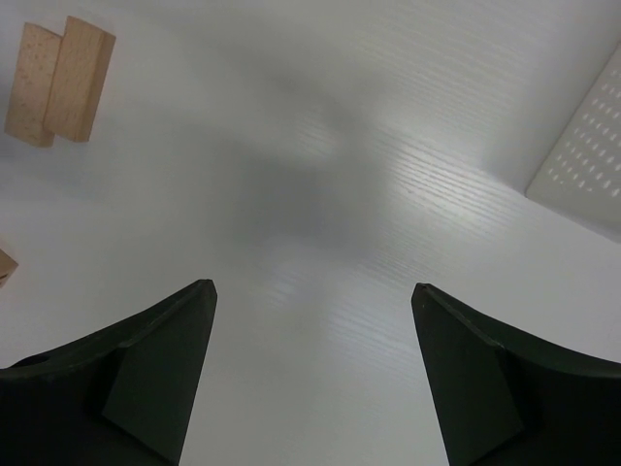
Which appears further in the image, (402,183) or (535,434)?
(402,183)

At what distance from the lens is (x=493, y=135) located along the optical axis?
0.25m

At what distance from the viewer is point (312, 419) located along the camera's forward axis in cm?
31.9

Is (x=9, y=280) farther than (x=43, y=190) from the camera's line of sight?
Yes

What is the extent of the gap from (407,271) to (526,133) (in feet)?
0.39

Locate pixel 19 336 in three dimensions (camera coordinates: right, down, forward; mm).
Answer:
(-254, 84, 321)

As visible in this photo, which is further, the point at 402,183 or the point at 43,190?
the point at 43,190

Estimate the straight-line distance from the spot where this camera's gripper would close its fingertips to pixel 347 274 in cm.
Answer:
13.4

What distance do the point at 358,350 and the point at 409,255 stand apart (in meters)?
0.09

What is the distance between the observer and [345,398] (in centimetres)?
31.0

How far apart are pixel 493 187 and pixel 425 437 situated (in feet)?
0.69

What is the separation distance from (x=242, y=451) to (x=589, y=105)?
1.212 ft

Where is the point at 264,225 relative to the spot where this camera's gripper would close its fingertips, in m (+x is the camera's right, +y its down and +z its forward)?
(-0.036, -0.030, 0.127)

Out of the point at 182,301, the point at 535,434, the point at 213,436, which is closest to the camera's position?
the point at 535,434

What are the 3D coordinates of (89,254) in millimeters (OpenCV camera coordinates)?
(-177, 13, 295)

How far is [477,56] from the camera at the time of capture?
0.23m

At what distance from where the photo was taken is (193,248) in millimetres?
285

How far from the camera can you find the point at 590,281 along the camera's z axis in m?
0.27

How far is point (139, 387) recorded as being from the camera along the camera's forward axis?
87 millimetres

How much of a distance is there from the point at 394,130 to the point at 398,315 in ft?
0.44

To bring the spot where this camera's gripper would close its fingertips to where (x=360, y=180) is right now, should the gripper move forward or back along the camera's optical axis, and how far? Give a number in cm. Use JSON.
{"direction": "forward", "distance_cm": 11.3}

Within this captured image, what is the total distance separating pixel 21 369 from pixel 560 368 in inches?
3.79

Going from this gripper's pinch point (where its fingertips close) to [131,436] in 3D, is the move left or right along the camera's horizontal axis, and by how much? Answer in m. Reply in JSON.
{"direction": "left", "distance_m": 0.039}

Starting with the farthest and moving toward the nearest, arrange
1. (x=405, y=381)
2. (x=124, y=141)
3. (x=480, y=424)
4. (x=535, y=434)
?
(x=405, y=381) > (x=124, y=141) > (x=480, y=424) > (x=535, y=434)

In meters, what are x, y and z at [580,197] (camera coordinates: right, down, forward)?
(0.138, -0.021, 0.198)

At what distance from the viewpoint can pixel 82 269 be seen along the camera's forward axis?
0.979ft

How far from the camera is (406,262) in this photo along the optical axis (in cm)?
27.5
